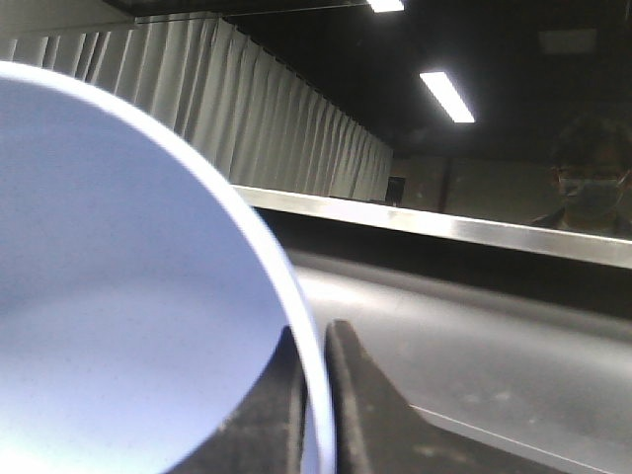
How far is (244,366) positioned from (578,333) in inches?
9.99

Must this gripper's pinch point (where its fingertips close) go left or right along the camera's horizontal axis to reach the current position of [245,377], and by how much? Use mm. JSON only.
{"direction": "left", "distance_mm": 23}

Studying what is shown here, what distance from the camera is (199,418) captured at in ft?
0.490

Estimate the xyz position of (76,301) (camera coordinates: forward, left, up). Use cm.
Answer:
(15.6, 7.8, -2.4)

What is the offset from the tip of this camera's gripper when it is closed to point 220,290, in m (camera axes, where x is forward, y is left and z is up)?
(0.028, 0.030, 0.013)

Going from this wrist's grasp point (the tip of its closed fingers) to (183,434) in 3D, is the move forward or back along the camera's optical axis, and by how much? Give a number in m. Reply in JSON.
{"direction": "forward", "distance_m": 0.033}

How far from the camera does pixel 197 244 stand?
5.56 inches

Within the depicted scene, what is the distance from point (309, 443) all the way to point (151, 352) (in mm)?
73

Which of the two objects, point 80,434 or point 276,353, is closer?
point 276,353

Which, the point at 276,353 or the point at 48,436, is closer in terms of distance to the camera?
the point at 276,353

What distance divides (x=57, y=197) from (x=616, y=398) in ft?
1.007

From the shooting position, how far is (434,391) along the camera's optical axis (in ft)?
1.053

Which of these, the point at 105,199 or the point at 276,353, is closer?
the point at 276,353

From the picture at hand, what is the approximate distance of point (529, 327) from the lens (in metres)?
0.326

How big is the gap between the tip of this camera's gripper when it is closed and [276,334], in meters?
0.026

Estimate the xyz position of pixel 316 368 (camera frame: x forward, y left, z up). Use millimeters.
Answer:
(88, 1, -26)

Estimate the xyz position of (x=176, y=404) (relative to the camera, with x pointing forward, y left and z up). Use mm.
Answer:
(151, 45, -55)

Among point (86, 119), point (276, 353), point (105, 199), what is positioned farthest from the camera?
point (105, 199)

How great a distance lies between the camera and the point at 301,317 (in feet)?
0.304

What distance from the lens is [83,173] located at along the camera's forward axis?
0.135 meters

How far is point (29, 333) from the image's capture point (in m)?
0.155

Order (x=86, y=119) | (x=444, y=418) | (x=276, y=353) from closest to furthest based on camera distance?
(x=276, y=353) → (x=86, y=119) → (x=444, y=418)

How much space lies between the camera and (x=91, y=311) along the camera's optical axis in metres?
0.156

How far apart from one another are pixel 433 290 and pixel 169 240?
261 mm

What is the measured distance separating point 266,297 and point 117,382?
5.9cm

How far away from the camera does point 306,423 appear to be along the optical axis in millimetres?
98

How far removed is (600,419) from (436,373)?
3.77 inches
